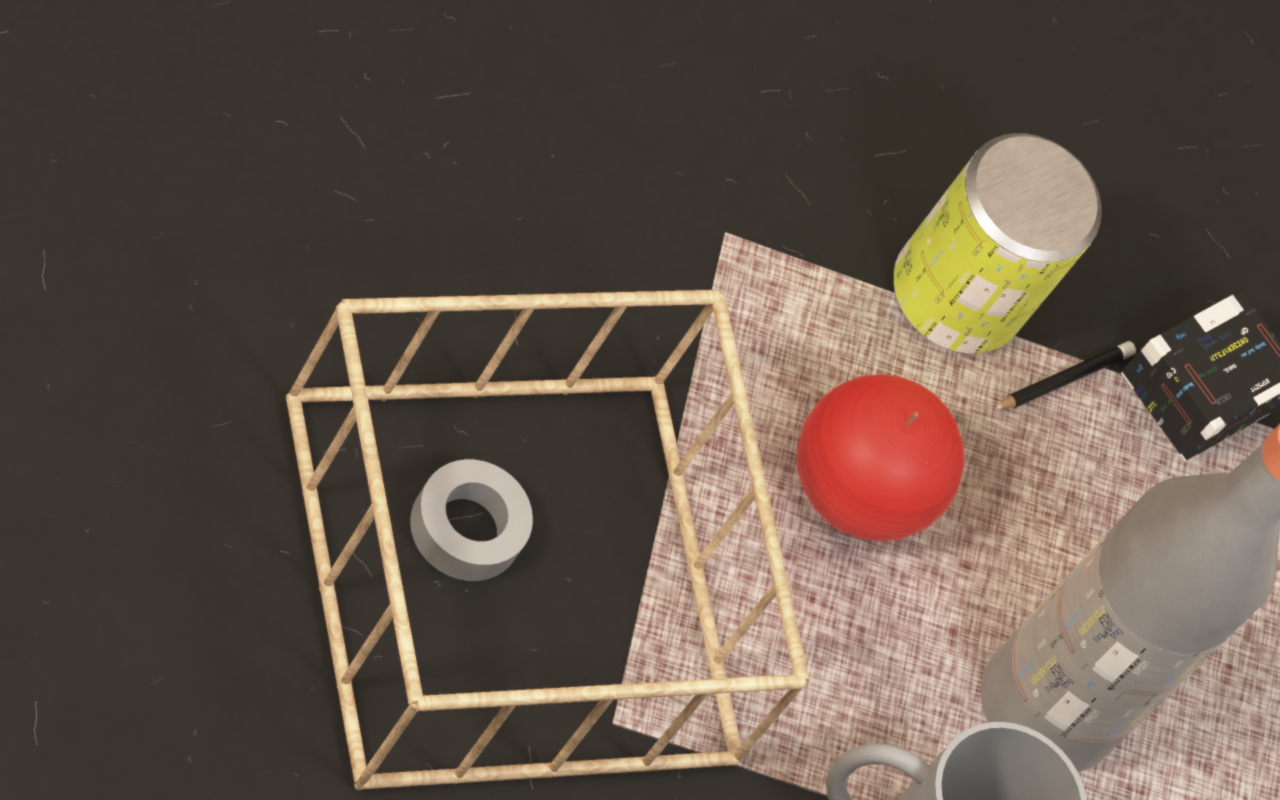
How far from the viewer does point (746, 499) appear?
2.29m

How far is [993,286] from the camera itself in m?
2.41

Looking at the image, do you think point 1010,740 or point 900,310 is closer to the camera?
point 1010,740

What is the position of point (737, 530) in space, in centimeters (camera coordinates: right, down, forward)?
(4.9, 6.5, 238.7)

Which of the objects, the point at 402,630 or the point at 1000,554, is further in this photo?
the point at 1000,554

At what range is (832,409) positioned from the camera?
2.36 meters

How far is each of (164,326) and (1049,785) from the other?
0.49m

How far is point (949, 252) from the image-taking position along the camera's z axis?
7.933 ft

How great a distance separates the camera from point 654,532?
2.37 m

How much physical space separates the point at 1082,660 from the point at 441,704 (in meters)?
0.33

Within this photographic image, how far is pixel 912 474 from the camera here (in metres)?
2.35

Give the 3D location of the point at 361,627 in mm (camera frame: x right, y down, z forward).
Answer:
(-134, 110, 2297)

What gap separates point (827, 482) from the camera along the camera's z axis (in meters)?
2.36

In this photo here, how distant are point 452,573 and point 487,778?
0.11 metres

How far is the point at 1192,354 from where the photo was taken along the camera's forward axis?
2.48 meters

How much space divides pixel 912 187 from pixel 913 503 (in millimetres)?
231
